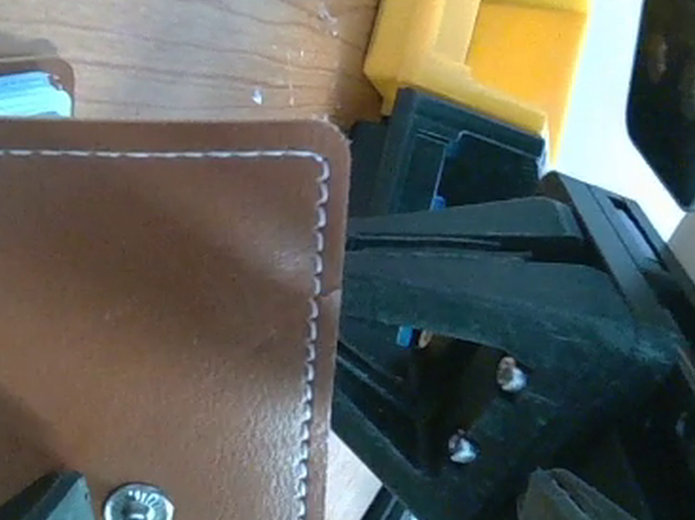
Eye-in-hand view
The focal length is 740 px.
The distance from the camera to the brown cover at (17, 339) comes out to 9 cm.
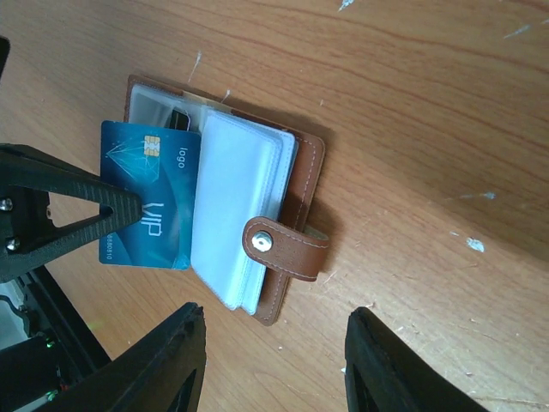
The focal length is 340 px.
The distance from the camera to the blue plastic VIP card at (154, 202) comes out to 19 cm.
